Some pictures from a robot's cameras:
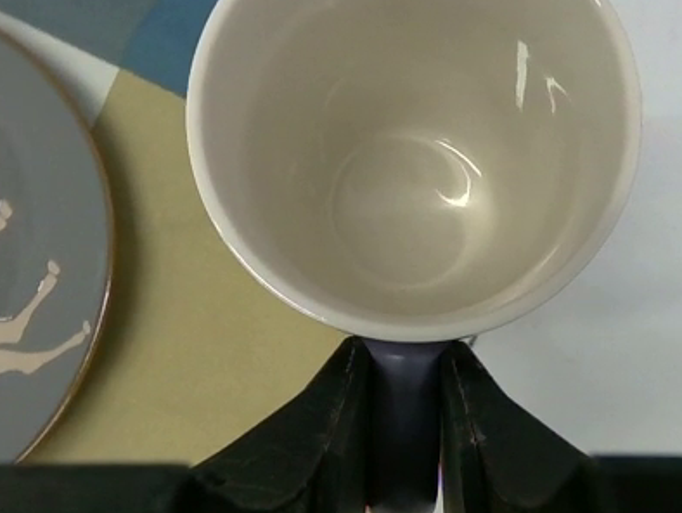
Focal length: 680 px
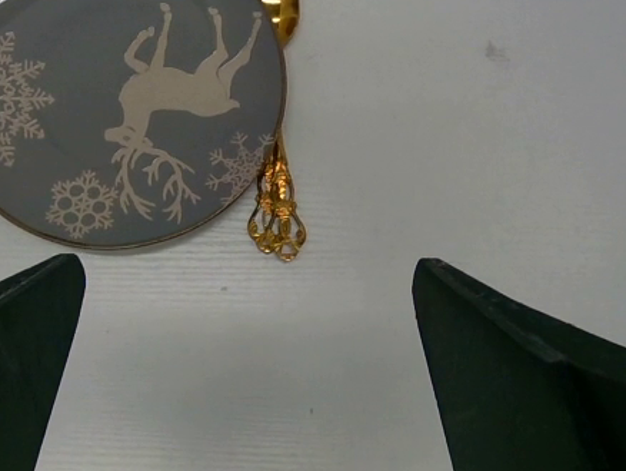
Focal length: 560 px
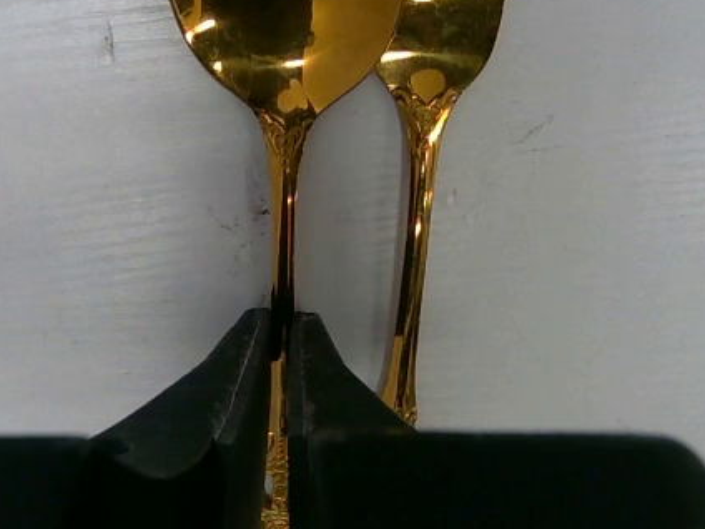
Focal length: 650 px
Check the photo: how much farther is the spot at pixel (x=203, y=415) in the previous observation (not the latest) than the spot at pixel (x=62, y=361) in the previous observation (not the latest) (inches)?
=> 8.1 in
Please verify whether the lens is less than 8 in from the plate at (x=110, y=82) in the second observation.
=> No
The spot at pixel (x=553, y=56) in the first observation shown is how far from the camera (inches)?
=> 5.2 in
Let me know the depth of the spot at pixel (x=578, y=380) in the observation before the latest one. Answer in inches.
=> 3.0 in
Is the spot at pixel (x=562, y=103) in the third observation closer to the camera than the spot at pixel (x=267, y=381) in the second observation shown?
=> Yes
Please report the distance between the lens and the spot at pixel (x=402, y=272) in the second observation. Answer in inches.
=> 14.6 in
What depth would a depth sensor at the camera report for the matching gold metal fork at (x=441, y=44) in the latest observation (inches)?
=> 4.8 in
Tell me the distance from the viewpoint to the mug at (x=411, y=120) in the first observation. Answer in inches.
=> 6.5 in
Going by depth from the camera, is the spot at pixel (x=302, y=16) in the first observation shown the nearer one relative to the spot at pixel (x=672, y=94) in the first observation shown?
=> Yes
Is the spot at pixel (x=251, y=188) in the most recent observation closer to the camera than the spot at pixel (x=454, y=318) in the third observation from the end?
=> No
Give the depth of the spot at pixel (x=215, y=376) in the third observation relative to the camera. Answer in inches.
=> 4.0 in
